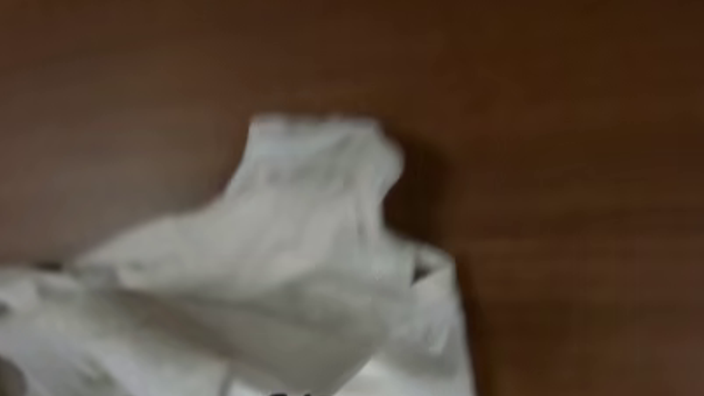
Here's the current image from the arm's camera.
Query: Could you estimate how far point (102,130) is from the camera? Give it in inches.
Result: Roughly 14.2 inches.
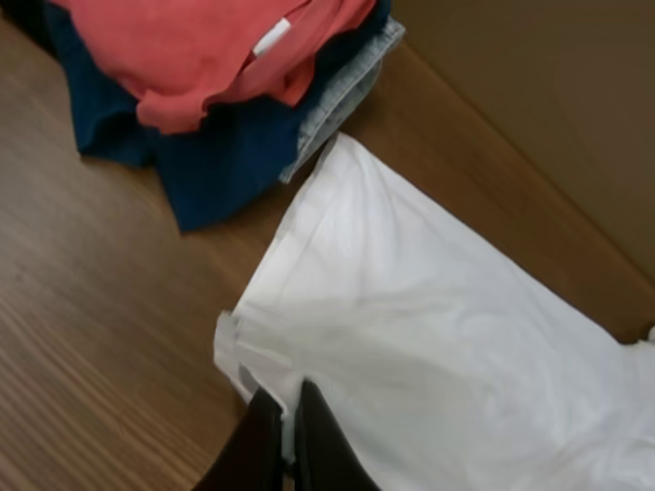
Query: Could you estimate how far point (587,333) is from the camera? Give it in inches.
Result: Roughly 21.8 inches.
